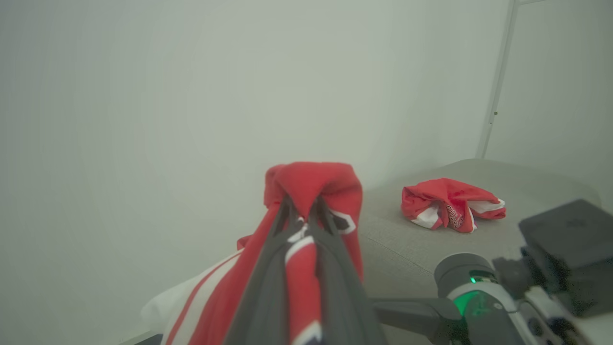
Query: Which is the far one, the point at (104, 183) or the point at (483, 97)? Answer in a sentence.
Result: Of the point at (104, 183) and the point at (483, 97), the more remote from the camera is the point at (483, 97).
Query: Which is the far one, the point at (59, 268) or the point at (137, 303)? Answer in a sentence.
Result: Of the point at (59, 268) and the point at (137, 303), the more remote from the camera is the point at (137, 303).
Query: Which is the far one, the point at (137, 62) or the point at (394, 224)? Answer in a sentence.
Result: Of the point at (137, 62) and the point at (394, 224), the more remote from the camera is the point at (394, 224).
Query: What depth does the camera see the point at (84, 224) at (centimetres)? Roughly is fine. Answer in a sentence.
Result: The distance between the camera and the point at (84, 224) comes out to 45 cm.
